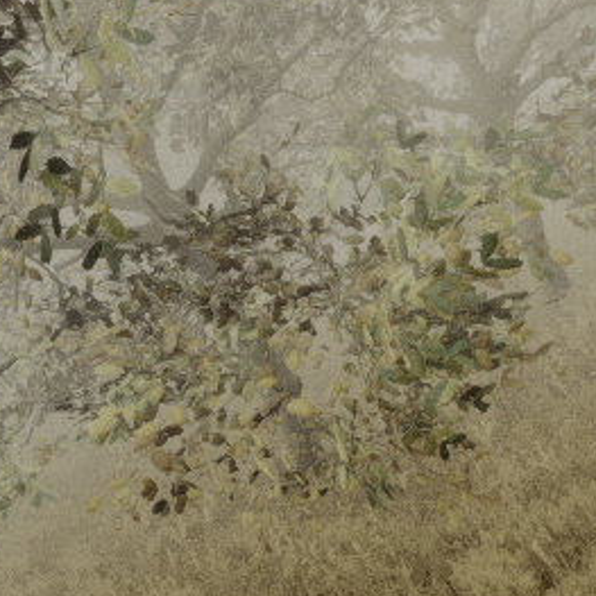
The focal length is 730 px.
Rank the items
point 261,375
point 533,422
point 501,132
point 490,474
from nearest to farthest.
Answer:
point 501,132
point 261,375
point 490,474
point 533,422

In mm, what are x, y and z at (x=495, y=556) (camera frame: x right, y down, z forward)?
(1512, 2088, 6622)

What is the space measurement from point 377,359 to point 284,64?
6.47 m

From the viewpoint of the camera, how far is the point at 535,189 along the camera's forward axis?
14.6ft

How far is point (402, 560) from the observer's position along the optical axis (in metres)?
7.00

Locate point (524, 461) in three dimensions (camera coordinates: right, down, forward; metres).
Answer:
(2.25, 1.67, 8.46)

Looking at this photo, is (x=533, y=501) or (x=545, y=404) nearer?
(x=533, y=501)

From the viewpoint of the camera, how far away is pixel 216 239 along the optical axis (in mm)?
5304

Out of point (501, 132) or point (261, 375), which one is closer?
point (501, 132)

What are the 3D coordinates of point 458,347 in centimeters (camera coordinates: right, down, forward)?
(97, 30, 505)

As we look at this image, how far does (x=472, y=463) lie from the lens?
26.7ft

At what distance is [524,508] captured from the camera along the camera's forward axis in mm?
7756

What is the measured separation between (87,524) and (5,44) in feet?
34.4

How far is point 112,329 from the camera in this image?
6.33 meters

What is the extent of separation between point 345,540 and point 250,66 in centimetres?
550

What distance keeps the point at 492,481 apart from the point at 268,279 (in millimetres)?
3178

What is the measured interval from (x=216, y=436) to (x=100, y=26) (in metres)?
4.01

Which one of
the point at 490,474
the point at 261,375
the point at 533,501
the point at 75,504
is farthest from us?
the point at 75,504

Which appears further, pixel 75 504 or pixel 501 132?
pixel 75 504

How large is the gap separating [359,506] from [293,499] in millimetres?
2647

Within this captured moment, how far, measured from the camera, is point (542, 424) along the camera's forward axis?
9.00 m

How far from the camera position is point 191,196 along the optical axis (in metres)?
5.81

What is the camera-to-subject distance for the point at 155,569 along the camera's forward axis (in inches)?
362
